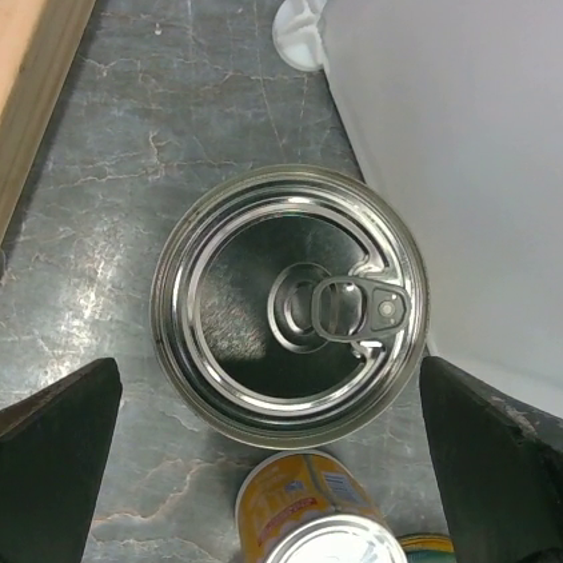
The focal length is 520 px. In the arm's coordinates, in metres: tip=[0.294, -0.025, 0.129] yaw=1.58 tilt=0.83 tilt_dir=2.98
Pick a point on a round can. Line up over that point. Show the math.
Round can: at (324, 560)
Spot straight below the gripper: (261, 364)
Offset right in the picture ≈ 0.029 m
Offset up in the picture ≈ -0.085 m
Picture right, in the arm's axes = (cos(yaw), sin(yaw)) = (cos(1.58), sin(1.58)) = (-0.009, 1.000)
Picture up, in the arm's axes = (-sin(yaw), cos(yaw)) = (-1.000, -0.009)
Move = offset right · picture right + offset up · picture up = 0.029 · (-0.009, 1.000) + (-0.085) · (-1.000, -0.009) = (0.085, 0.030) m
Target = tip + move = (0.294, -0.025) + (0.085, 0.030) = (0.379, 0.005) m
Length of the move = √(0.085² + 0.030²) = 0.090 m
Already lined up (within 0.02 m)? 0.090 ≥ 0.02, so no
